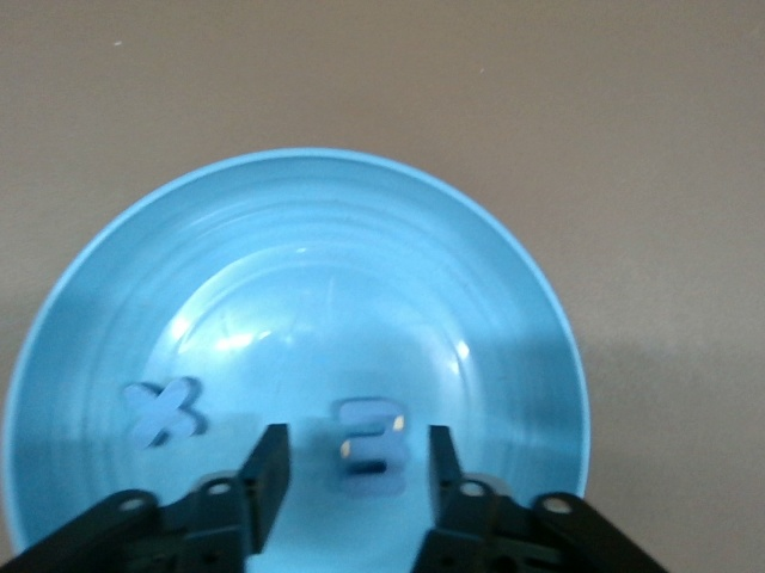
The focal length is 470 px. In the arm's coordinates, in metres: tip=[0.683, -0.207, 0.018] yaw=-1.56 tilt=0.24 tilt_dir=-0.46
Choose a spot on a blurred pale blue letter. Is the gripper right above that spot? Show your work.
Blurred pale blue letter: at (372, 445)
Where the gripper would land: (355, 458)
Gap right in the picture ≈ 0.006 m
Gap up in the picture ≈ 0.004 m
Picture right, in the arm's axes = (cos(yaw), sin(yaw)) = (cos(-1.56), sin(-1.56)) = (0.011, -1.000)
Picture up, in the arm's axes = (-sin(yaw), cos(yaw)) = (1.000, 0.011)
Move = gap right × picture right + gap up × picture up = 0.006 × (0.011, -1.000) + 0.004 × (1.000, 0.011) = (0.004, -0.006) m
Target = tip + move = (0.683, -0.207) + (0.004, -0.006) = (0.687, -0.213) m
Length of the move = √(0.004² + (-0.006)²) = 0.007 m
Lined up (within 0.02 m)? 0.007 < 0.02, so yes
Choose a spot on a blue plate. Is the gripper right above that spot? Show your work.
Blue plate: at (300, 239)
Where the gripper would land: (355, 458)
Gap right in the picture ≈ -0.021 m
Gap up in the picture ≈ 0.084 m
Picture right, in the arm's axes = (cos(yaw), sin(yaw)) = (cos(-1.56), sin(-1.56)) = (0.011, -1.000)
Picture up, in the arm's axes = (-sin(yaw), cos(yaw)) = (1.000, 0.011)
Move = gap right × picture right + gap up × picture up = -0.021 × (0.011, -1.000) + 0.084 × (1.000, 0.011) = (0.084, 0.022) m
Target = tip + move = (0.683, -0.207) + (0.084, 0.022) = (0.767, -0.185) m
Length of the move = √(0.084² + 0.022²) = 0.087 m
Lined up (within 0.02 m)? 0.087 ≥ 0.02, so no
